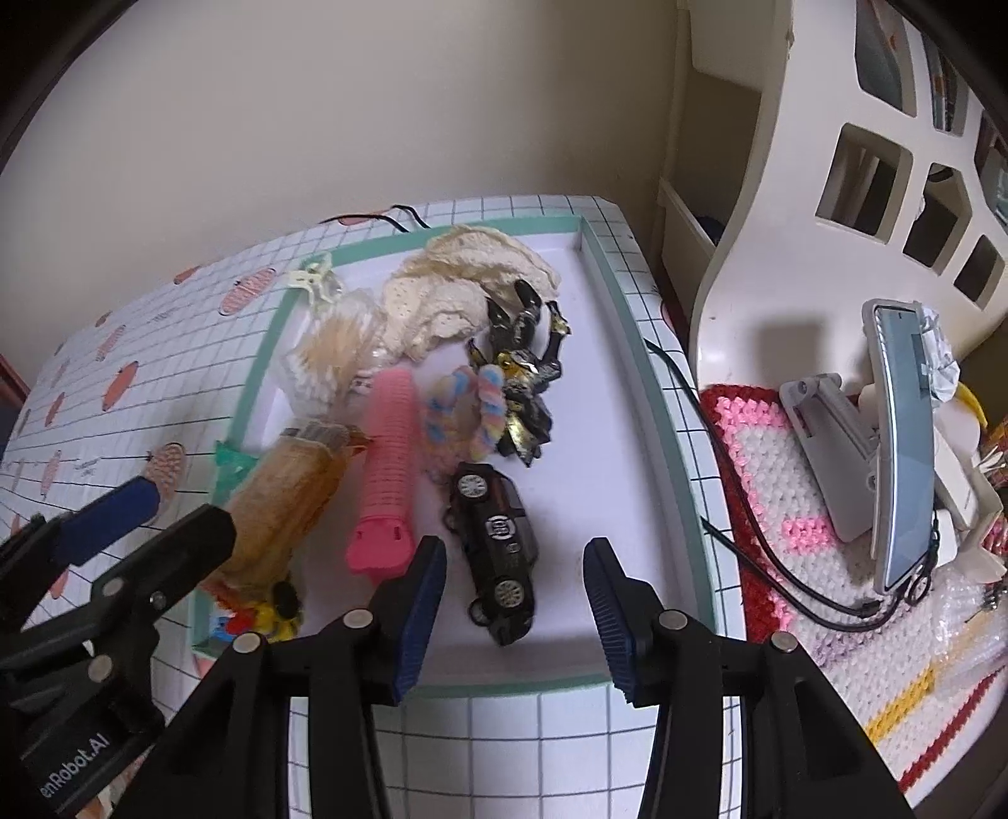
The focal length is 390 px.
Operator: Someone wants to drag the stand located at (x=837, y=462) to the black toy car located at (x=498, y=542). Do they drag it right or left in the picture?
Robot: left
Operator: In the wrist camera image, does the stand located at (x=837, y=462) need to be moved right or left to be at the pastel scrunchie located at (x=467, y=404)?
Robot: left
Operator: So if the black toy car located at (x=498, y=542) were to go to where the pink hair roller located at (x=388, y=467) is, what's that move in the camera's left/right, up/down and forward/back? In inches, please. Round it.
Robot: 2 inches to the left / 1 inch up / 1 inch forward
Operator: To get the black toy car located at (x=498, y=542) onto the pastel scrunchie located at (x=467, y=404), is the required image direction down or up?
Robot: up
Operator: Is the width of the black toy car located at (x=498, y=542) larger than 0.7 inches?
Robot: yep
